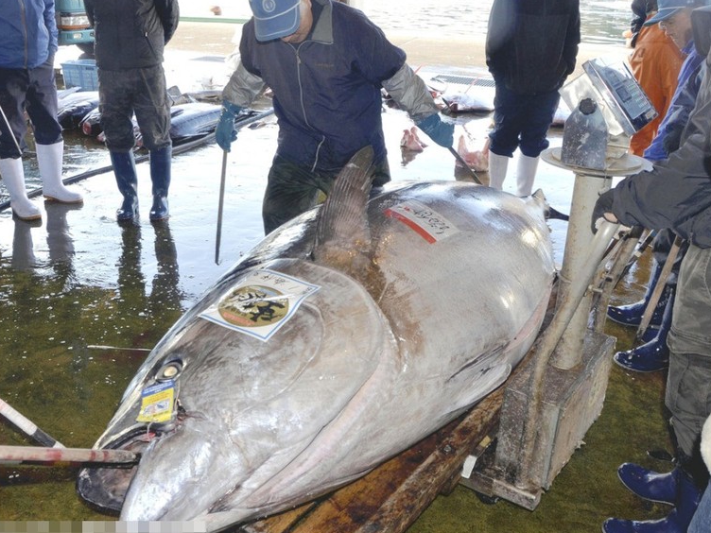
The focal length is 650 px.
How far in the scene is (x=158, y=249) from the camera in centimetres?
480

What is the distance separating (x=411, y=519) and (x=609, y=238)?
1.06 meters

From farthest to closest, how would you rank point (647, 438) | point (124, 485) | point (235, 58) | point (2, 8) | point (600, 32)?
point (600, 32) → point (235, 58) → point (2, 8) → point (647, 438) → point (124, 485)

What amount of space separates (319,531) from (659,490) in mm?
1455

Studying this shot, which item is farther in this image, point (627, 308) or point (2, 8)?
point (2, 8)

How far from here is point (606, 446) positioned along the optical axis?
2.91m

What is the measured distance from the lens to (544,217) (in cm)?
308

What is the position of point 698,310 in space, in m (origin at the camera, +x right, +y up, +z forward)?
(1.15, -0.15, 2.17)

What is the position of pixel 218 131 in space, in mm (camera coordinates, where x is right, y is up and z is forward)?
(-879, 867, 4177)

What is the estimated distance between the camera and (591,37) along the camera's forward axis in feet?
61.6

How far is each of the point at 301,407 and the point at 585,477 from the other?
5.29ft

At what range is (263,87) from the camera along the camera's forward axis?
398 cm

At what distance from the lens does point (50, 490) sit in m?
2.65

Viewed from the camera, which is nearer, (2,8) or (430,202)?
(430,202)

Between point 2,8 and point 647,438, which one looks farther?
point 2,8

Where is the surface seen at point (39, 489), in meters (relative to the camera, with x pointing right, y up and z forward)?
(-1.29, -0.91, 2.65)

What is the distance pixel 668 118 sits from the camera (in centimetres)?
361

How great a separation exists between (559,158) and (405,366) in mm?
937

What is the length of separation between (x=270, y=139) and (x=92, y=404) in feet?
16.4

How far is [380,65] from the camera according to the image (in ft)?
11.1

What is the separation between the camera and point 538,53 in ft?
16.4

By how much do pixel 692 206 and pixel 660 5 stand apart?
2.39 meters

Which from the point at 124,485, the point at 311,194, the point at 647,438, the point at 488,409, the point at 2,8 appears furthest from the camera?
the point at 2,8
